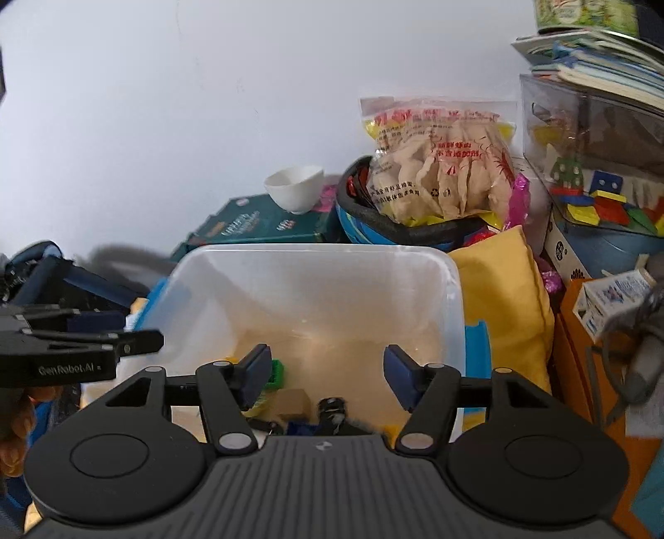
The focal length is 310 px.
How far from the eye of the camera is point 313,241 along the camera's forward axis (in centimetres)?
46.3

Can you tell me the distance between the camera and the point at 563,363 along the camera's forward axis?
0.926ft

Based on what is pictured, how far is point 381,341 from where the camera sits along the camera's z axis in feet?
1.15

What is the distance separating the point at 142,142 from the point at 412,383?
80.8 centimetres

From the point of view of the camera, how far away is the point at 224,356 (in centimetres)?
37.1

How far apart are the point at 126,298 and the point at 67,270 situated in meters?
0.18

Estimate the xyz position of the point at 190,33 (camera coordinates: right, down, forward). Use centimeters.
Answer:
(-28.4, -49.7, 43.2)

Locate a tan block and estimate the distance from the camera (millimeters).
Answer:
(295, 404), 303 millimeters

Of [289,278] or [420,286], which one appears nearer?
[420,286]

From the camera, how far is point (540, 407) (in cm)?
6.4

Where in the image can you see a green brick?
[276,375]

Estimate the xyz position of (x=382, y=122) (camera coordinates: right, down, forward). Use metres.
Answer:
(0.090, -0.266, 0.479)

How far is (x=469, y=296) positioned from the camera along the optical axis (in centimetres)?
32.1

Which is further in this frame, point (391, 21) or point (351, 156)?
point (351, 156)

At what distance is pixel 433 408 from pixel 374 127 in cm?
53.5

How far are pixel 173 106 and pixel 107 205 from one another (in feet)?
1.43

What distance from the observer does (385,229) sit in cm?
41.7

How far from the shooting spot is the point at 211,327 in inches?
13.61

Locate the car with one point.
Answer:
(332, 411)

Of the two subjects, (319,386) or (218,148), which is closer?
(319,386)
